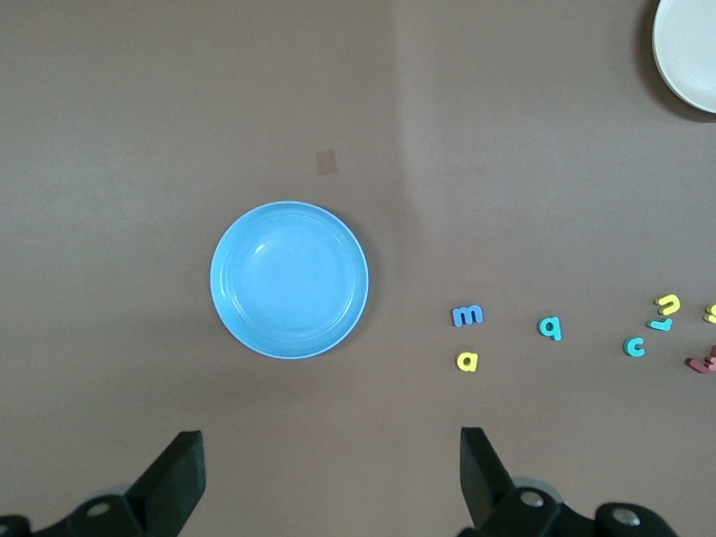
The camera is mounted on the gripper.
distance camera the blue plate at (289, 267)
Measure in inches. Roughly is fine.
22 inches

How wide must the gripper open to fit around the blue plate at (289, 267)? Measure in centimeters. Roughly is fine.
20 centimeters

